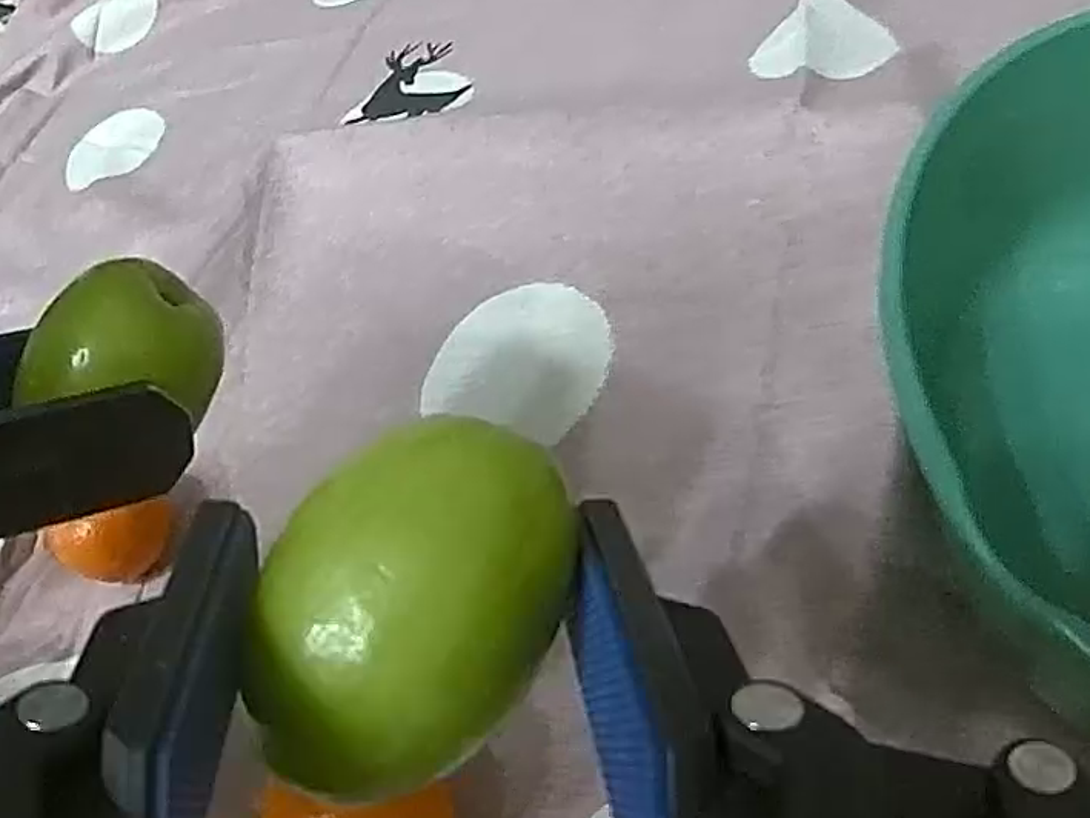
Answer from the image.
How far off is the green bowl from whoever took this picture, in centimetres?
The scene depth at the green bowl is 21.0 cm.

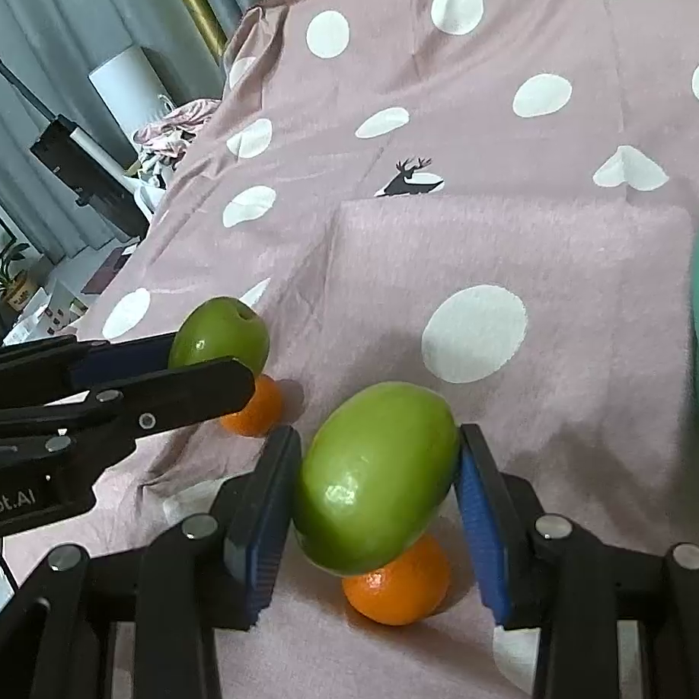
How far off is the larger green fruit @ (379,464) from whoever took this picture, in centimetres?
The scene depth at the larger green fruit @ (379,464) is 9.6 cm.

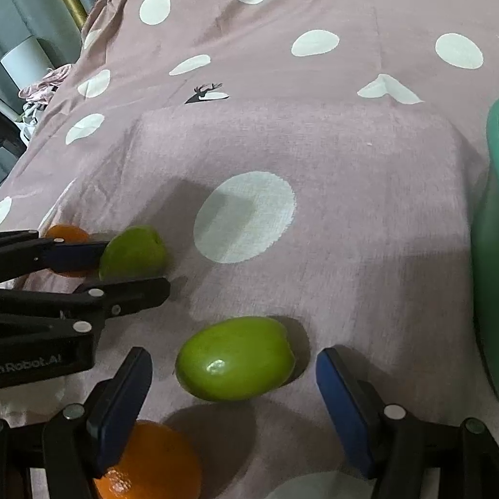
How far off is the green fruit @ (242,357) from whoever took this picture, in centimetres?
The scene depth at the green fruit @ (242,357) is 10.9 cm.

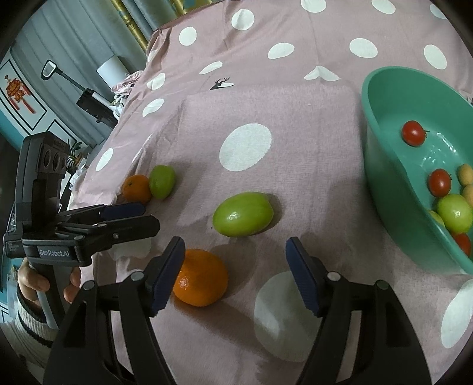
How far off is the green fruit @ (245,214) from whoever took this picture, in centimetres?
The scene depth at the green fruit @ (245,214) is 13.6 cm.

